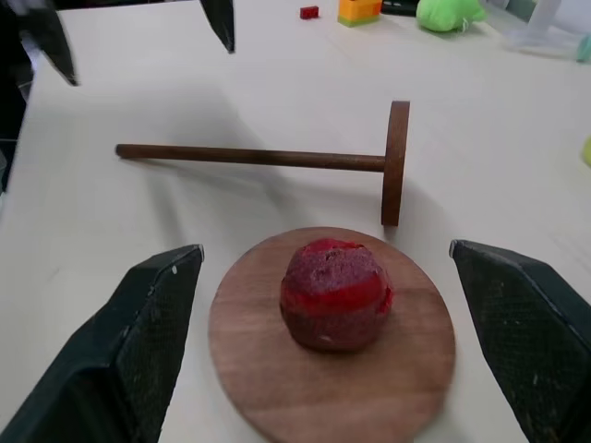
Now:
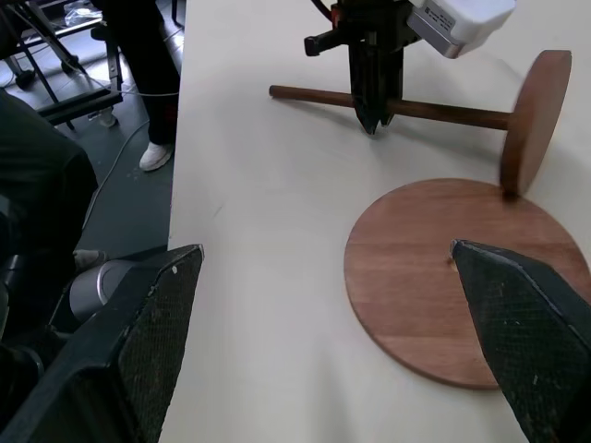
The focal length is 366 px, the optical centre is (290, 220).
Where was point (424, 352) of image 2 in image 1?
[300, 424]
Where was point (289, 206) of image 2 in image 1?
hidden
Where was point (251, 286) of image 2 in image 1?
hidden
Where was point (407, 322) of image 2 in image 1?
[281, 390]
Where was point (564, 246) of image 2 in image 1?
[427, 290]
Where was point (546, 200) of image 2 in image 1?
[408, 246]
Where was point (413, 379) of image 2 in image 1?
out of view
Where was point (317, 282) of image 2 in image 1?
hidden
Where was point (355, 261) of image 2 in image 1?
[222, 323]
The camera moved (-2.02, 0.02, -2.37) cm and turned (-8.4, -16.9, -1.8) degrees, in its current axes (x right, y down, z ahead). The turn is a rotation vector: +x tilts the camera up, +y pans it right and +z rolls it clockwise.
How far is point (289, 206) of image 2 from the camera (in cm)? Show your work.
Match in image 1: hidden, so can't triangulate
Estimated depth ≈ 29.8 cm
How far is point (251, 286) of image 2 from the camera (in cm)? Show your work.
Match in image 1: hidden, so can't triangulate
Estimated depth ≈ 26.2 cm
